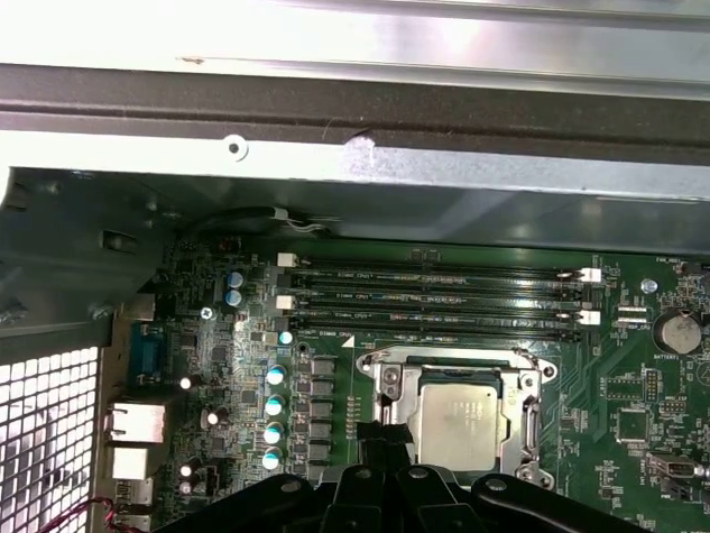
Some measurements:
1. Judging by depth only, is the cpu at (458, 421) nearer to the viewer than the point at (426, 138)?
no
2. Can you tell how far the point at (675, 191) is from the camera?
~8.2 cm
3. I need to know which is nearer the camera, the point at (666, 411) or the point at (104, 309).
the point at (104, 309)
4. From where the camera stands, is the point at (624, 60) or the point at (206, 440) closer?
the point at (206, 440)
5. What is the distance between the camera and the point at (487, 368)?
~22.3 cm
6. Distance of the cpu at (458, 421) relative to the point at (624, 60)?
~23.1 cm
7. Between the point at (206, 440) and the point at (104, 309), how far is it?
~9.8 cm
